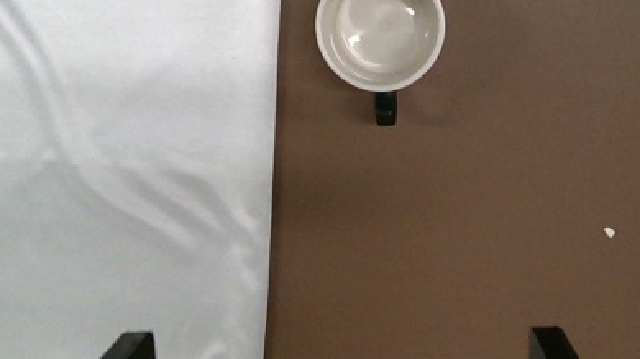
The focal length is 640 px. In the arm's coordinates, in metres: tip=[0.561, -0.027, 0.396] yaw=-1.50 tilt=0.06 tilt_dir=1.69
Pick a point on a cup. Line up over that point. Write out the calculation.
Cup: pixel (379, 13)
Spot straight below the gripper: (397, 122)
Offset right in the picture ≈ -0.014 m
Offset up in the picture ≈ 0.093 m
Picture right, in the arm's axes = (cos(yaw), sin(yaw)) = (cos(-1.50), sin(-1.50)) = (0.071, -0.997)
Picture up, in the arm's axes = (-sin(yaw), cos(yaw)) = (0.997, 0.071)
Move = offset right * picture right + offset up * picture up = -0.014 * (0.071, -0.997) + 0.093 * (0.997, 0.071) = (0.092, 0.021) m
Goal = tip + move = (0.561, -0.027) + (0.092, 0.021) = (0.653, -0.006) m
Distance to move = sqrt(0.092^2 + 0.021^2) = 0.094 m
Lined up already (within 0.02 m)? 0.094 >= 0.02, so no
